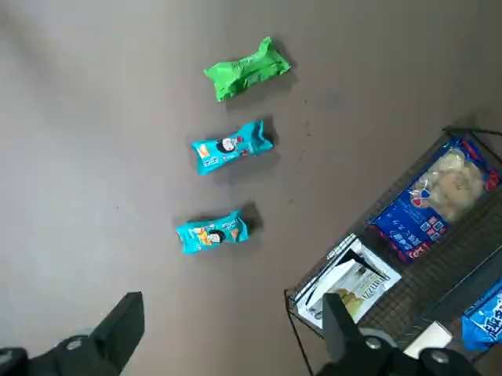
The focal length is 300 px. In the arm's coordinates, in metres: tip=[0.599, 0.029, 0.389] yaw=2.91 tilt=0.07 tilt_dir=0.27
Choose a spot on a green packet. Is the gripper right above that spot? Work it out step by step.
Green packet: at (232, 77)
Going straight down, the gripper lands at: (261, 188)
Offset right in the picture ≈ -0.042 m
Offset up in the picture ≈ 0.180 m
Picture right, in the arm's axes = (cos(yaw), sin(yaw)) = (cos(2.91), sin(2.91)) = (-0.973, 0.230)
Picture up, in the arm's axes = (-sin(yaw), cos(yaw)) = (-0.230, -0.973)
Move = offset right × picture right + offset up × picture up = -0.042 × (-0.973, 0.230) + 0.180 × (-0.230, -0.973) = (-0.001, -0.185) m
Target = tip + move = (0.599, 0.029) + (-0.001, -0.185) = (0.598, -0.156) m
Length of the move = √((-0.001)² + (-0.185)²) = 0.185 m
Lined up (within 0.02 m)? 0.185 ≥ 0.02, so no
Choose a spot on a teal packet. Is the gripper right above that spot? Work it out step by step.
Teal packet: at (215, 153)
Going straight down, the gripper lands at: (261, 188)
Offset right in the picture ≈ -0.072 m
Offset up in the picture ≈ 0.063 m
Picture right, in the arm's axes = (cos(yaw), sin(yaw)) = (cos(2.91), sin(2.91)) = (-0.973, 0.230)
Picture up, in the arm's axes = (-sin(yaw), cos(yaw)) = (-0.230, -0.973)
Move = offset right × picture right + offset up × picture up = -0.072 × (-0.973, 0.230) + 0.063 × (-0.230, -0.973) = (0.056, -0.078) m
Target = tip + move = (0.599, 0.029) + (0.056, -0.078) = (0.655, -0.049) m
Length of the move = √(0.056² + (-0.078)²) = 0.096 m
Lined up (within 0.02 m)? 0.096 ≥ 0.02, so no
